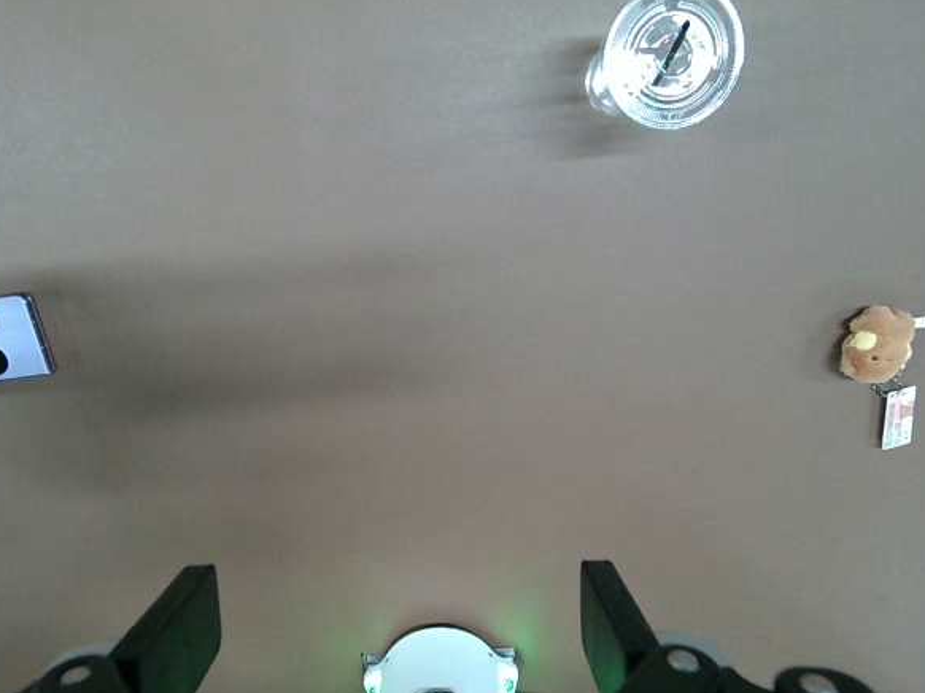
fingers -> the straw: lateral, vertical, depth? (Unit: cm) That's 17.3 centimeters right, 23.3 centimeters up and 27.9 centimeters forward.
